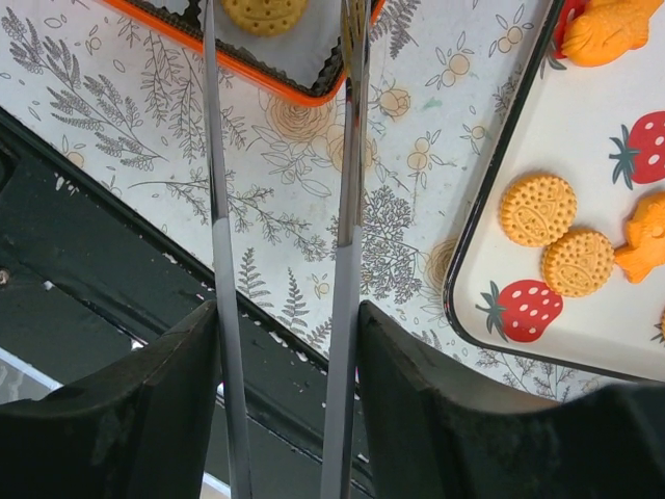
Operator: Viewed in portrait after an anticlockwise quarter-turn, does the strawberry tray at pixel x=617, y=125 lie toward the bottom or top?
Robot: top
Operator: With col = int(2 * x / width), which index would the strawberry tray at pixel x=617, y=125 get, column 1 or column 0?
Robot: column 1
